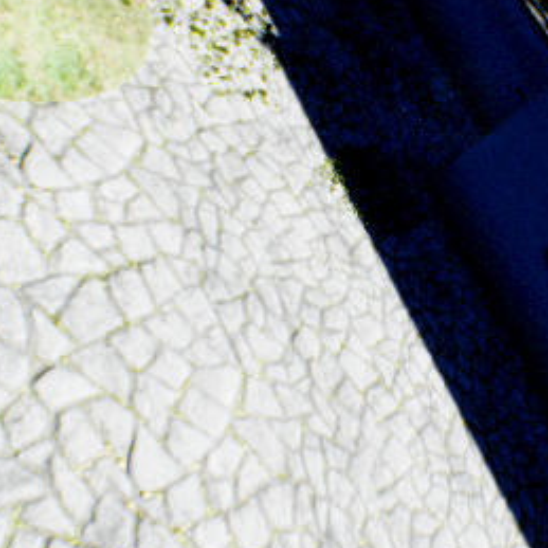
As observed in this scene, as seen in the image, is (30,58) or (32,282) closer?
(32,282)

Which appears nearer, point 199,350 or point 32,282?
point 32,282

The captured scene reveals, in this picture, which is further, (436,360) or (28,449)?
(436,360)

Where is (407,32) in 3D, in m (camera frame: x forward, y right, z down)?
(15.13, 3.11, -5.59)

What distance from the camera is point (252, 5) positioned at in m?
10.2

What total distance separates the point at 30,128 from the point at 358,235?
403cm

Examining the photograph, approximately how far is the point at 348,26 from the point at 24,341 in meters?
9.64

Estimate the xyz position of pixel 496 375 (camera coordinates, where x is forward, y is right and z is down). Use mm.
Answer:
(9068, 3103, 1421)

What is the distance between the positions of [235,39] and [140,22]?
5.13 ft

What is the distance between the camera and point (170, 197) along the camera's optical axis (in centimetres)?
672

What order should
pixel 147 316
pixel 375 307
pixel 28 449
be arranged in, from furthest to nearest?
pixel 375 307
pixel 147 316
pixel 28 449

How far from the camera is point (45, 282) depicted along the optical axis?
211 inches

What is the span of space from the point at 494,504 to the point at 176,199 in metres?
4.75

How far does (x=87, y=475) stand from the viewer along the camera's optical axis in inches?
188

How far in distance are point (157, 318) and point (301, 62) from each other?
19.3 feet

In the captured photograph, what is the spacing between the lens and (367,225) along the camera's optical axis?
8869 mm

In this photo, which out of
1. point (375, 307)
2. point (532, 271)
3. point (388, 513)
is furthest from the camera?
point (532, 271)

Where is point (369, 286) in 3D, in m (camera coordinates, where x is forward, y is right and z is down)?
(8.15, 1.19, 0.15)

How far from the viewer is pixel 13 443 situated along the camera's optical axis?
4.61m

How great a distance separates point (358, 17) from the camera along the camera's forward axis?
43.6 feet

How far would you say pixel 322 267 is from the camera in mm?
7728

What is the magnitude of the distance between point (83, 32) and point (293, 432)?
4.45 metres

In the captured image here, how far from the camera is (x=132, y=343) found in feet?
18.2
